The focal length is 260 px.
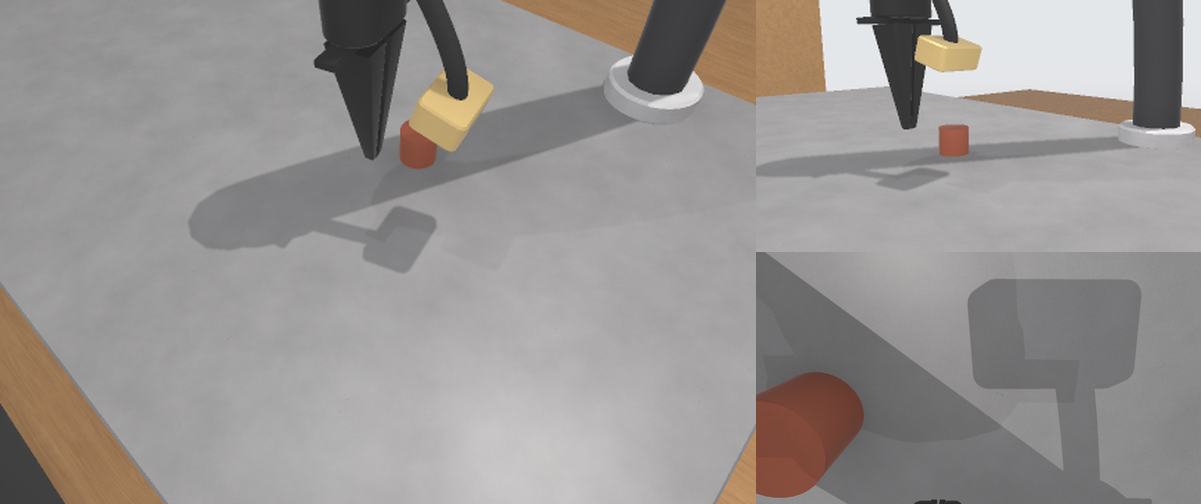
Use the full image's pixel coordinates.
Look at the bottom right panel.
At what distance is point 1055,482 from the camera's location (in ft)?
0.405

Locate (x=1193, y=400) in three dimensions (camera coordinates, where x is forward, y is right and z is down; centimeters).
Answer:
(11.2, 9.1, 1.0)

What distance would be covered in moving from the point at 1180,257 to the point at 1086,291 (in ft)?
0.114

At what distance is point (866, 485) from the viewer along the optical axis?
122 mm

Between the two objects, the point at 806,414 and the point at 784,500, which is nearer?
the point at 806,414

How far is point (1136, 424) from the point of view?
0.115m

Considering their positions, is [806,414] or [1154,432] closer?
[806,414]

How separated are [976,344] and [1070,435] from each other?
0.058 m

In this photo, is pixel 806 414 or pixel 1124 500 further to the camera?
pixel 1124 500

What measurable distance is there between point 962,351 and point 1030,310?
3.0cm

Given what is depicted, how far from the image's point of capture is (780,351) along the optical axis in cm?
10.2

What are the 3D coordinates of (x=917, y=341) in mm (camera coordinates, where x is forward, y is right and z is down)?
(102, -24, -14)

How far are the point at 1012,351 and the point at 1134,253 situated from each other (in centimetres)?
5.5

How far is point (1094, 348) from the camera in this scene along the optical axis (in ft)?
0.343

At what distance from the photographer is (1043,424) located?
0.114 metres

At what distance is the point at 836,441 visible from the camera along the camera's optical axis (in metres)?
0.089

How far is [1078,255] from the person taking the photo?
0.094 meters

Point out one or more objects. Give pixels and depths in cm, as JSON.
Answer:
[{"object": "cylinder", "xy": [802, 432], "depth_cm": 7.9}]
